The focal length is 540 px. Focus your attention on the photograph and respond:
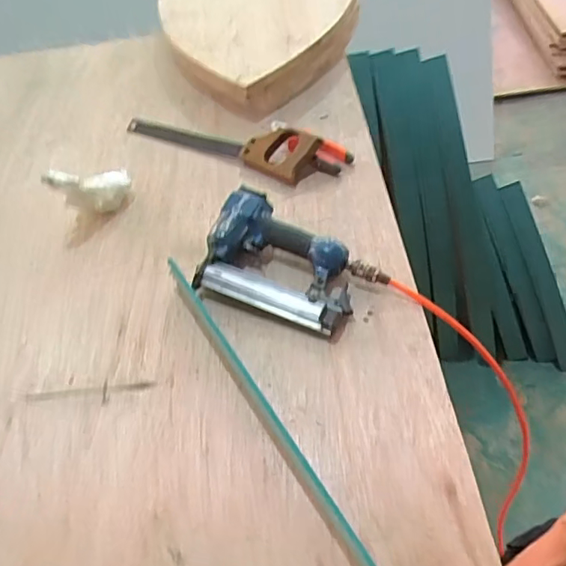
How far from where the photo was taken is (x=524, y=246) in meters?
1.38

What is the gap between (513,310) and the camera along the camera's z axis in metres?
1.44

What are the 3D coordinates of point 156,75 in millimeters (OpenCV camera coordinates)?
(-271, -443, 1146)

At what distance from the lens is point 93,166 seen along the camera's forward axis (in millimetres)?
1015

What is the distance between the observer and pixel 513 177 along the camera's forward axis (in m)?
1.98

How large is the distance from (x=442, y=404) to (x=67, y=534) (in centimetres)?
41.7

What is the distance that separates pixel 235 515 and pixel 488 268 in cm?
106.7

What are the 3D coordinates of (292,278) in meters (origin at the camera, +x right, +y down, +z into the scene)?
(0.013, -0.006, 0.754)

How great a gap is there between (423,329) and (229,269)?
10.27 inches

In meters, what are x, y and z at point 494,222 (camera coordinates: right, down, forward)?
(0.527, -0.150, 1.339)

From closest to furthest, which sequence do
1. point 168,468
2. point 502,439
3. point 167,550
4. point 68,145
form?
point 167,550, point 168,468, point 68,145, point 502,439

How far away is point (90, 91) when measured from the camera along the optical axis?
43.97 inches

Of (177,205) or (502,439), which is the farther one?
(502,439)

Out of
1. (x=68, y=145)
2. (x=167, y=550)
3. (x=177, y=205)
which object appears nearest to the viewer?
(x=167, y=550)

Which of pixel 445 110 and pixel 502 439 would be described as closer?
pixel 445 110

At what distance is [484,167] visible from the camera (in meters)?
2.05

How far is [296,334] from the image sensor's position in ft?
2.22

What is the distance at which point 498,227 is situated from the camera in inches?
53.09

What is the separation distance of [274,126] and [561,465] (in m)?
1.06

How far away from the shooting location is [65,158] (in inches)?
40.45

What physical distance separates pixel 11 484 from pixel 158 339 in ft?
0.75

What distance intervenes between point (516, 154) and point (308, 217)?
5.005 ft

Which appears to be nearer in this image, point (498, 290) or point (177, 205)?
point (177, 205)
